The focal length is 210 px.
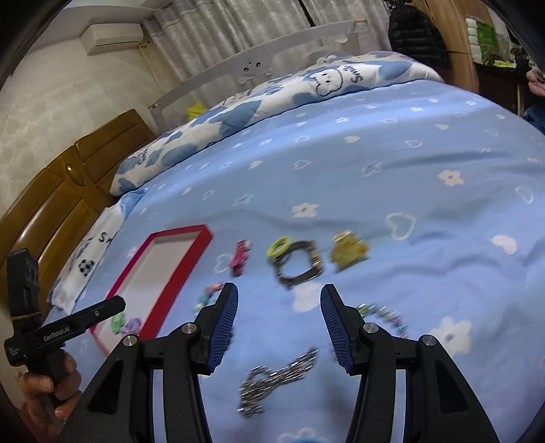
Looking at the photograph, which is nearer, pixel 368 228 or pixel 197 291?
pixel 368 228

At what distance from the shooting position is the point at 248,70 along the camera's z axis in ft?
3.894

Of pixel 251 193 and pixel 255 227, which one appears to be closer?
pixel 255 227

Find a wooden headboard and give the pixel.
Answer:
[51,204]

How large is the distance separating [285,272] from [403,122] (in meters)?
0.477

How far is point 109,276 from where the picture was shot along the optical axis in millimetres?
456

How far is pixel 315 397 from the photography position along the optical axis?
131mm

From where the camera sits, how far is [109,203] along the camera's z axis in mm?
1002

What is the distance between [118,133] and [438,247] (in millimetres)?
1838

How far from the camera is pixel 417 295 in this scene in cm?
15.5

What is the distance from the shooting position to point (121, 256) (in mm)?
507

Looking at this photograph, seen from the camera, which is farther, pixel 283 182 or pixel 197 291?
pixel 283 182

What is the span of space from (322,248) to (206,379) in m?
0.202

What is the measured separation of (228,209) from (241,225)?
0.253ft

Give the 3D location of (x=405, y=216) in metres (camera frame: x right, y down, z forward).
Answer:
(0.161, -0.021, 0.226)

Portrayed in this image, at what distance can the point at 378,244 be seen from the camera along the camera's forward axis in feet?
0.713

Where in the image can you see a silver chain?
(276, 383)

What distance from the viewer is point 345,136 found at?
0.448 m

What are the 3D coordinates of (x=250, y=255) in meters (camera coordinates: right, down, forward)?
(-0.036, 0.030, 0.293)
